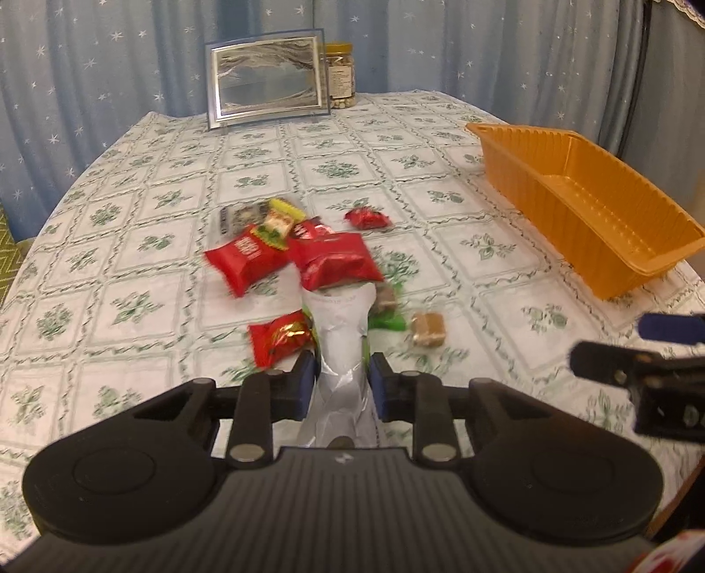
pixel (394, 207) camera depth (centimeters) = 31.7
Euclidean distance pixel (76, 360) to pixel (476, 311) (centimeters) = 30.0
measured depth of pixel (160, 156) (centimeters) = 44.9
estimated depth of pixel (312, 335) (centimeters) = 18.0
depth at pixel (76, 360) (centimeters) = 18.3
